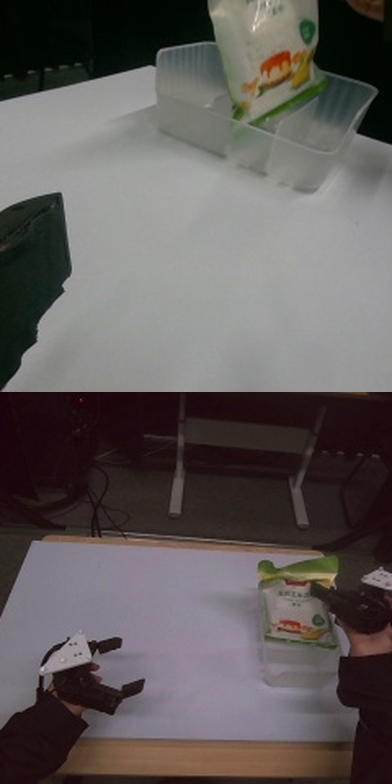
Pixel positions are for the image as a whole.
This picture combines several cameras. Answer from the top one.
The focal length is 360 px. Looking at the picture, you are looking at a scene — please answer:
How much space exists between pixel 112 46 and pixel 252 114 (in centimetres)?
125.9

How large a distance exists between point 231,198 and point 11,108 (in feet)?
1.000

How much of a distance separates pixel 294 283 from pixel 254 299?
0.038 m

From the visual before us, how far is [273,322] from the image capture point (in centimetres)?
23.2

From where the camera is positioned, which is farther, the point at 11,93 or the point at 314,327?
the point at 11,93

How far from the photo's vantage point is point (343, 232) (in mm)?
321

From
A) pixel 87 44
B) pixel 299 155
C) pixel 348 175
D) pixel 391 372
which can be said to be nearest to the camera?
pixel 391 372

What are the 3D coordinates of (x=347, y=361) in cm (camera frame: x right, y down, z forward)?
(9.3, 10.2, 21.4)

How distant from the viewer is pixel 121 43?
55.31 inches

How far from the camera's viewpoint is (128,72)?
62.4cm

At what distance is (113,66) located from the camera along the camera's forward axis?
149.4 centimetres

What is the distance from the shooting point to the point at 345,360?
215 mm

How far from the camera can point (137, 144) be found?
16.21 inches

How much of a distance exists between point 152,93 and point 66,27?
140.7 centimetres

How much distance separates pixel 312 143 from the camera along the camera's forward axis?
465mm

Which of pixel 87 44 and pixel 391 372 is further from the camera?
pixel 87 44

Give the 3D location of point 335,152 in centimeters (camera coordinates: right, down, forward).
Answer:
(13.5, -4.2, 33.7)

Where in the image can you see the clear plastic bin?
(320, 129)
